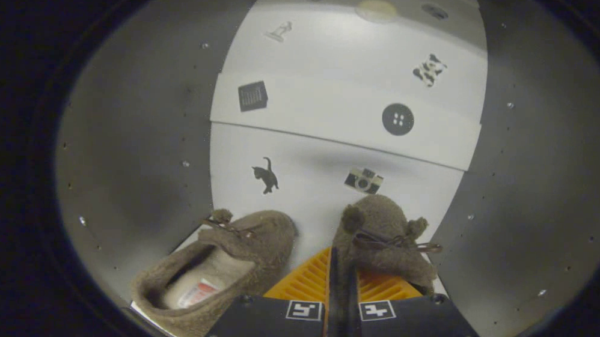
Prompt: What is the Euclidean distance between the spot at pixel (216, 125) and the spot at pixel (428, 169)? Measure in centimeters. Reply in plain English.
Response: Looks like 26.7 centimetres.

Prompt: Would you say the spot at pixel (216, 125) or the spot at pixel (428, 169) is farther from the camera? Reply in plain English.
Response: The spot at pixel (216, 125) lies farther out.

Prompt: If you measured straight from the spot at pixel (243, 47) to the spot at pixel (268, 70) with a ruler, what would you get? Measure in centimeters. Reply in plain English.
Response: Around 6.0 centimetres, point to point.

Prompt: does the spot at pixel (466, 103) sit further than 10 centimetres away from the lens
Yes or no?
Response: Yes.

